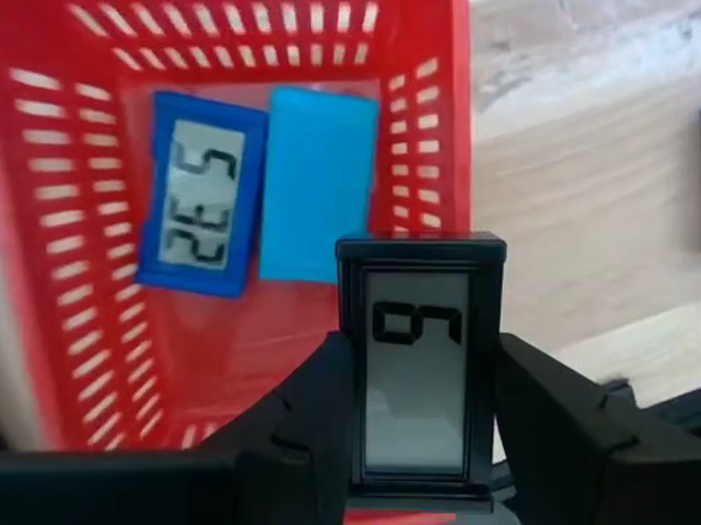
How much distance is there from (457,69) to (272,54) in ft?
0.212

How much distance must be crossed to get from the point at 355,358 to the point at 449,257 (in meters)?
0.028

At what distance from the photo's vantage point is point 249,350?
0.179m

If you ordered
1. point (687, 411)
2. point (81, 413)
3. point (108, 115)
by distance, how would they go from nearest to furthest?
point (81, 413) → point (108, 115) → point (687, 411)

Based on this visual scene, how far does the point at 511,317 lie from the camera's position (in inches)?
7.34

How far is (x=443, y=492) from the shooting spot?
99 mm

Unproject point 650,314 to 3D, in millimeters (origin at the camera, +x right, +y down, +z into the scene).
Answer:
(125, 22, 190)

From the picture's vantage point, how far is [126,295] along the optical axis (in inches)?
6.11

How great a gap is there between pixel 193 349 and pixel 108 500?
14.6 centimetres

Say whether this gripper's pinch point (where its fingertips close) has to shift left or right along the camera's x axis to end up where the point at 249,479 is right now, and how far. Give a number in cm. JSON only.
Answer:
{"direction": "left", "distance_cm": 2.5}

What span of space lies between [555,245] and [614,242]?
2.4cm

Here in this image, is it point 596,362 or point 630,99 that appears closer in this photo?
point 630,99

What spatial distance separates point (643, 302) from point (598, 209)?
4.6 centimetres

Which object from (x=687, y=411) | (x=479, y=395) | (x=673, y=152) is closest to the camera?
(x=479, y=395)

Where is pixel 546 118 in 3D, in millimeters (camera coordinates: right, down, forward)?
(72, -53, 169)

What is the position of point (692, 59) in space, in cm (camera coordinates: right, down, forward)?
(12.6, -7.5, 16.7)

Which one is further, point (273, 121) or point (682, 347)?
point (682, 347)

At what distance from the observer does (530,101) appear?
167mm

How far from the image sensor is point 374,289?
0.314 ft

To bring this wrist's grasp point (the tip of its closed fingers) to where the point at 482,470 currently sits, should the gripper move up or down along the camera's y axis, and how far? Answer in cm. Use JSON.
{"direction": "down", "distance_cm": 2.5}

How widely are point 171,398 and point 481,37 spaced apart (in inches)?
6.78

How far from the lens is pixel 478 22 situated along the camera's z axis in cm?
16.1

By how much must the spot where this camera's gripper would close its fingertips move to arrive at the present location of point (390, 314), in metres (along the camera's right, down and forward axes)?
(-0.008, -0.010, -0.012)

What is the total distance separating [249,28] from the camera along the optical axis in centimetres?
13.0

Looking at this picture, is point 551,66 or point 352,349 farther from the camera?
point 551,66

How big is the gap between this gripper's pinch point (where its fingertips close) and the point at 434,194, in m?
0.042

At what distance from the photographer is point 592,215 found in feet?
0.585
